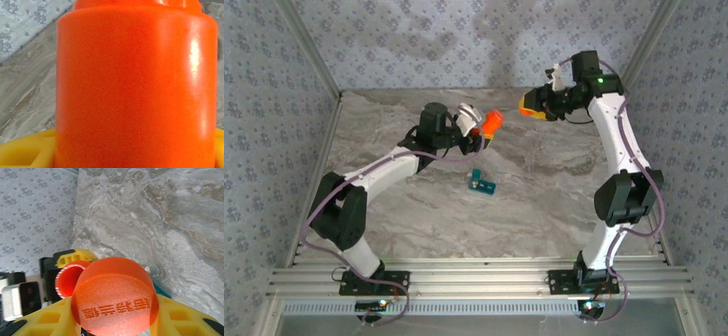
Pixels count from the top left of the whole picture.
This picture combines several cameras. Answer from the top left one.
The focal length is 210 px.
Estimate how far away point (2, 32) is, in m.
0.45
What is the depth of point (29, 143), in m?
0.07
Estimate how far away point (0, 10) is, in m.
0.43
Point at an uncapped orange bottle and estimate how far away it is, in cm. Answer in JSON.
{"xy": [134, 91], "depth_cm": 4.9}
